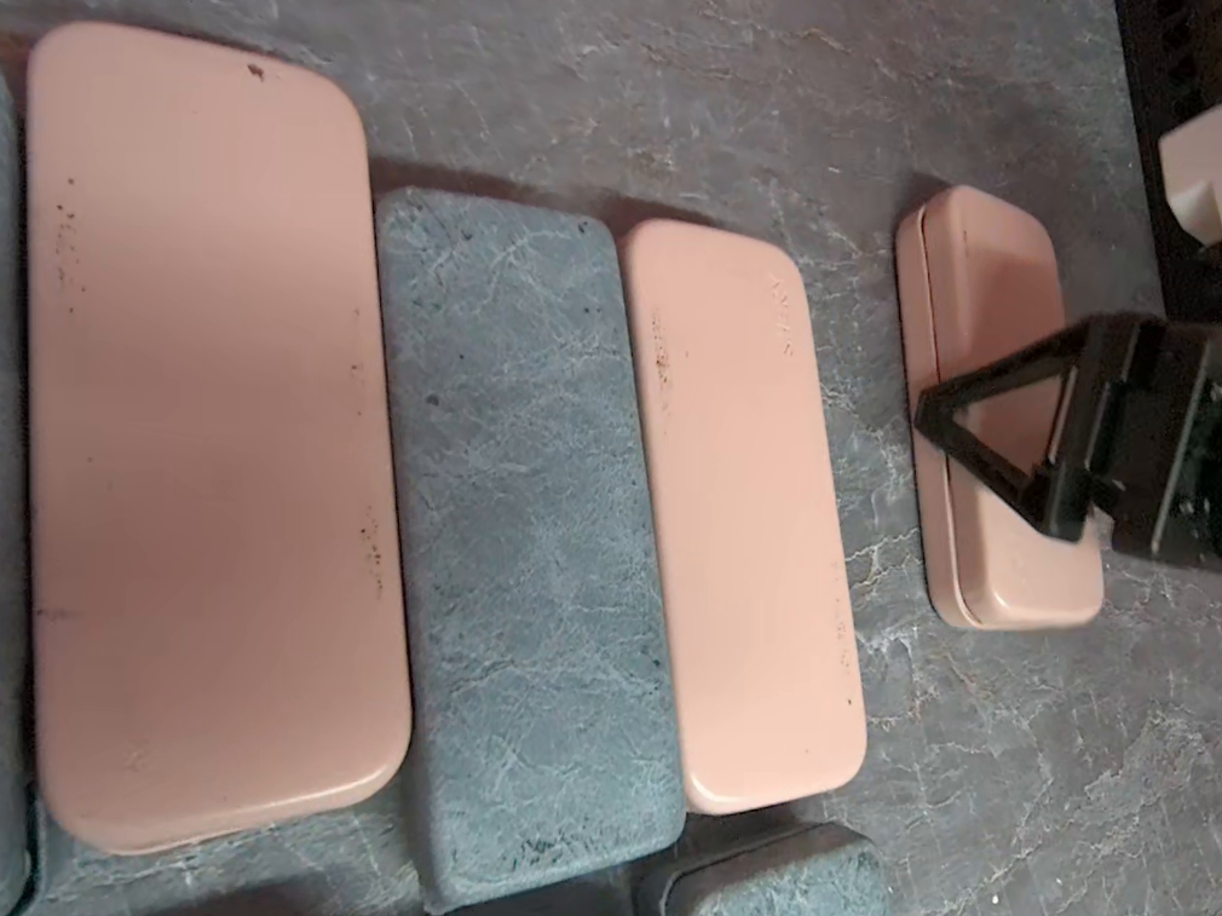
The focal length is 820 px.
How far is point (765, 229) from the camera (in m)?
0.308
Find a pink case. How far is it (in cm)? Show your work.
Pixel: (211, 436)
Endpoints: (207, 42), (225, 831)
Apparent size = sqrt((225 - 207)**2 + (831 - 42)**2) = 789 px
Real size ~ 16.3 cm
Distance from the camera = focal length * real size / apparent size = 820 * 16.3 / 789 = 16.9 cm
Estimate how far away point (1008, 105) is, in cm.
41.0
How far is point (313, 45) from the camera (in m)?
0.232
